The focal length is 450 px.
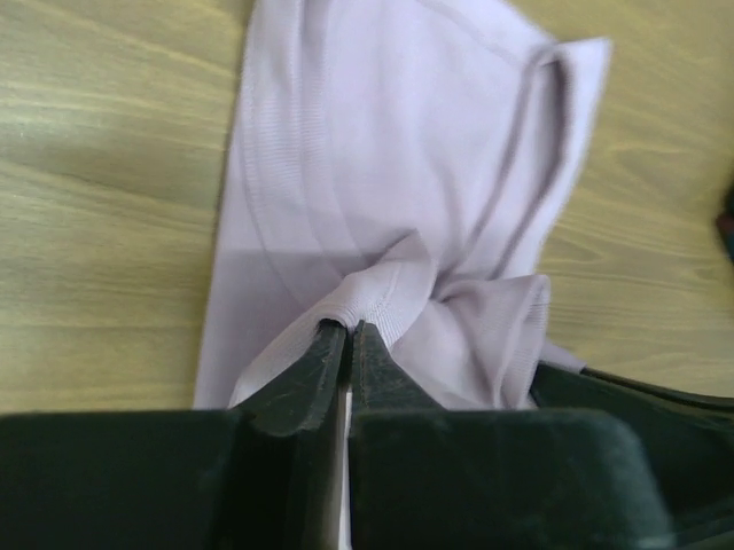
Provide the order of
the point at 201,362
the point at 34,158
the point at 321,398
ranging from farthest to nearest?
the point at 201,362 → the point at 34,158 → the point at 321,398

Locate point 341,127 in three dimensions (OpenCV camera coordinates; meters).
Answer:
(-0.014, -0.073, 0.211)

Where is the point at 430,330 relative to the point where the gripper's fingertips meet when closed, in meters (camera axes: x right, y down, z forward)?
(0.035, 0.008, 0.070)

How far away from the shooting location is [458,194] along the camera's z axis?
0.252m

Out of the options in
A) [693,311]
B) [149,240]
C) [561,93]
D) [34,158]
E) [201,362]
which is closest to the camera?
[34,158]

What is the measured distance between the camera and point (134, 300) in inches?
7.33

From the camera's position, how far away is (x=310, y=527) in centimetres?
6.5

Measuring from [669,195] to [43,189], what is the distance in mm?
410

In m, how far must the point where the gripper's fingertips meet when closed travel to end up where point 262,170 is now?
0.092

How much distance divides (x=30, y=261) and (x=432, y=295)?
18.0cm

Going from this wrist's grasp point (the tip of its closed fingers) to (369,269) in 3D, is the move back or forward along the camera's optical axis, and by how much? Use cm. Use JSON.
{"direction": "forward", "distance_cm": 5.9}

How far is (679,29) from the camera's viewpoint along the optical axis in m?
0.316

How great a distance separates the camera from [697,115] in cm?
35.1

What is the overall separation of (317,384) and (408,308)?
0.392ft

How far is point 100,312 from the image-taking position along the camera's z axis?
0.181 m

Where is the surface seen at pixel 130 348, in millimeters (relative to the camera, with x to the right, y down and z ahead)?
(-102, 29, 189)

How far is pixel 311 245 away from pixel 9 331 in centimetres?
12.4

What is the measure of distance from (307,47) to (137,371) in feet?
0.525

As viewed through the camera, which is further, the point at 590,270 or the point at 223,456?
the point at 590,270

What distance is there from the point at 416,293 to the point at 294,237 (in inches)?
2.50

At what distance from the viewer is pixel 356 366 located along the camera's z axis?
101 millimetres

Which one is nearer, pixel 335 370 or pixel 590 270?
pixel 335 370

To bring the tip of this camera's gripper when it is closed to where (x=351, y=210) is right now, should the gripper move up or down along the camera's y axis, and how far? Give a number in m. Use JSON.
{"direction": "up", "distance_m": 0.051}

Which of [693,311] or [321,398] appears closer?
[321,398]

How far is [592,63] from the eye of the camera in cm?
26.2

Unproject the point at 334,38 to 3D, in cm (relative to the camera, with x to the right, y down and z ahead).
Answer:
(-1.6, -11.0, 20.1)

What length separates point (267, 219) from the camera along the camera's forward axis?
20.4 centimetres
